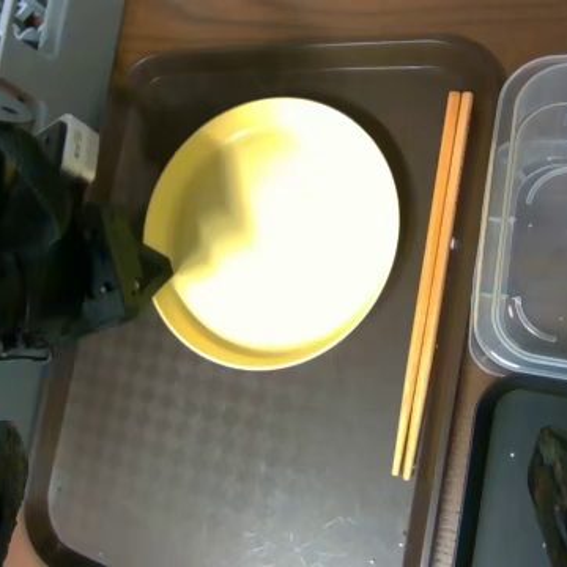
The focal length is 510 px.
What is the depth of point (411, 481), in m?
0.296
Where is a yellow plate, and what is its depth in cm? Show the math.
Position in the image: (273, 213)
Edge pixels: (252, 103), (294, 363)
Size in pixels = √((294 − 252)² + (363 − 103)²) = 263 px
Real size ≈ 19.0 cm
Depth = focal length × real size / size in pixels = 510 × 19.0 / 263 = 36.8 cm
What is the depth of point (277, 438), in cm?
33.3
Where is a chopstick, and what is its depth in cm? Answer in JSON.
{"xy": [452, 150], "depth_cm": 31.6}
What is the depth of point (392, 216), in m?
0.324
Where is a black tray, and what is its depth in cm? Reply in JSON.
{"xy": [214, 465], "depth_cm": 34.7}
